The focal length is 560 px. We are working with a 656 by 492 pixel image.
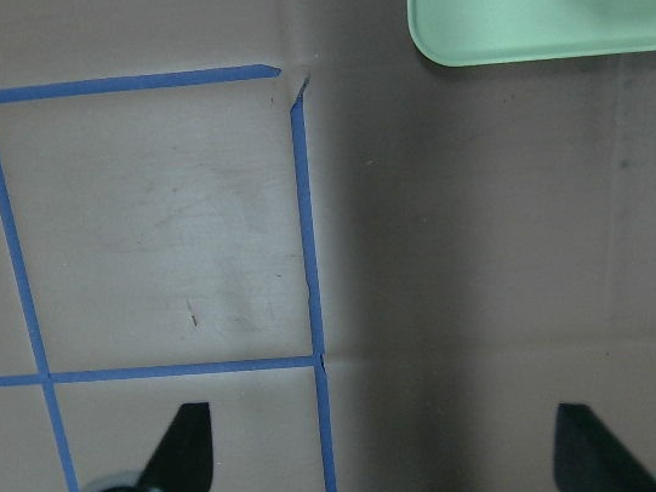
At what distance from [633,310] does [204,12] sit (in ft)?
1.34

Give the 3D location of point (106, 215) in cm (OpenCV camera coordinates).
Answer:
(-17.5, -2.5, 44.3)

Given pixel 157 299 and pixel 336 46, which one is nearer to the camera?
pixel 336 46

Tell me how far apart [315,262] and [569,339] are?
0.721ft

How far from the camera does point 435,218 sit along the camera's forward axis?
1.444 feet

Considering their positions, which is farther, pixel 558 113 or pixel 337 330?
pixel 337 330

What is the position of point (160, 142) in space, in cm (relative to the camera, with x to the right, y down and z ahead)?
(-12.8, -7.9, 42.6)

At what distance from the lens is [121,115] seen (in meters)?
0.42

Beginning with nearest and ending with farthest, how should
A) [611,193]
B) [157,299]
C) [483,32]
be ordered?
[483,32]
[611,193]
[157,299]

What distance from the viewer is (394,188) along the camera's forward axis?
0.43m

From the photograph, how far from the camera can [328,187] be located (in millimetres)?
435

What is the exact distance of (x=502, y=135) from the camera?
42.1 cm

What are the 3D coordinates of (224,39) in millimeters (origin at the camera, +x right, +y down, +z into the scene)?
(-75, -151, 405)

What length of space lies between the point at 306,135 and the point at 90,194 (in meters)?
0.18

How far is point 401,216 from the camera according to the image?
440 mm

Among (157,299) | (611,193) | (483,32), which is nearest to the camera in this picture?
(483,32)

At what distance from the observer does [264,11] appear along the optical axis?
15.73 inches

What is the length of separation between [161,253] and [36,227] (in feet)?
0.33

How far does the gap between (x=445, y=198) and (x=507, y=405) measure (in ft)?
0.63

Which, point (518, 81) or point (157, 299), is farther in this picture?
point (157, 299)

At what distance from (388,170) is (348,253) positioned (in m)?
0.07

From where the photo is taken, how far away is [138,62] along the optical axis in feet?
1.35

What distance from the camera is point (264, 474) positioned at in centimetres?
50.9
